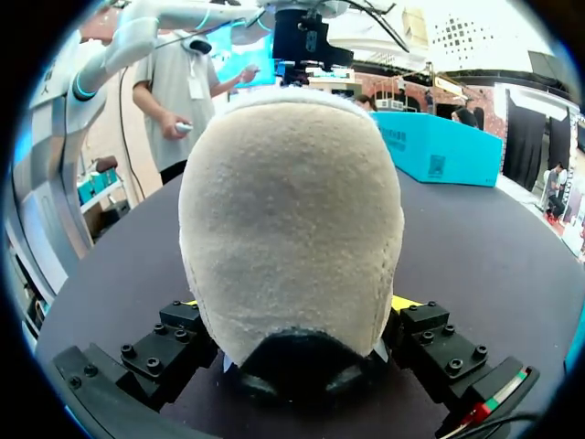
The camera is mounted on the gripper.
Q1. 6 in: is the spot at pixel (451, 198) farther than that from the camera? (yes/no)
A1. yes

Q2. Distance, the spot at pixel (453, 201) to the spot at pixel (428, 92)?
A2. 263.5 in

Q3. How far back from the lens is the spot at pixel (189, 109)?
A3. 23.3 in

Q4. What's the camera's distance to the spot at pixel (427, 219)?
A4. 8.4 in

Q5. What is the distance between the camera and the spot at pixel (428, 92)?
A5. 159.9 in

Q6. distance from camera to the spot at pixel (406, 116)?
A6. 13.0 in

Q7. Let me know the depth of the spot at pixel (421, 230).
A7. 7.7 in

